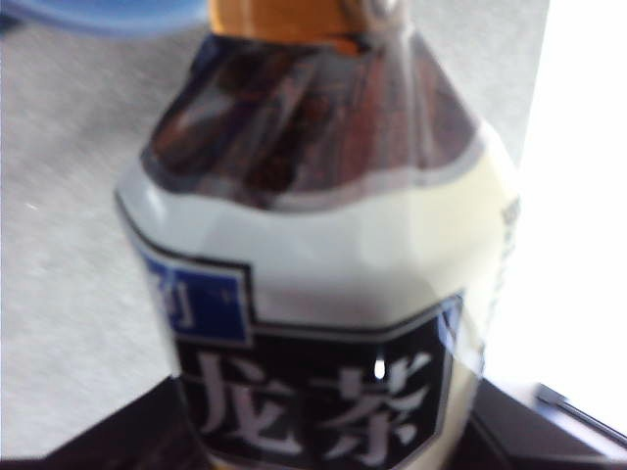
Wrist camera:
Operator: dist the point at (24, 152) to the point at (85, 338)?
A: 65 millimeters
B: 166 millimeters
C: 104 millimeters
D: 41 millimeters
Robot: C: 104 millimeters
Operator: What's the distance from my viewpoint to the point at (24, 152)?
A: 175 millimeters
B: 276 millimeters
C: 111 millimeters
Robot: A: 175 millimeters
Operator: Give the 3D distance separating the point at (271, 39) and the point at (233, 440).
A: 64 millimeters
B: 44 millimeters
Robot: A: 64 millimeters
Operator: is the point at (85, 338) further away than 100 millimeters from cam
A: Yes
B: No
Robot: A: Yes
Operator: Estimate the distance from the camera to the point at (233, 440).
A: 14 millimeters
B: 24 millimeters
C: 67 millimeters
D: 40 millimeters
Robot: C: 67 millimeters
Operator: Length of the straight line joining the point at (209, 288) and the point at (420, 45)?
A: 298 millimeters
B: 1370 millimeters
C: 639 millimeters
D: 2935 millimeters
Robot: A: 298 millimeters
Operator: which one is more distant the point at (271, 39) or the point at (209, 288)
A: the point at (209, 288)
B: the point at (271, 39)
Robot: B: the point at (271, 39)
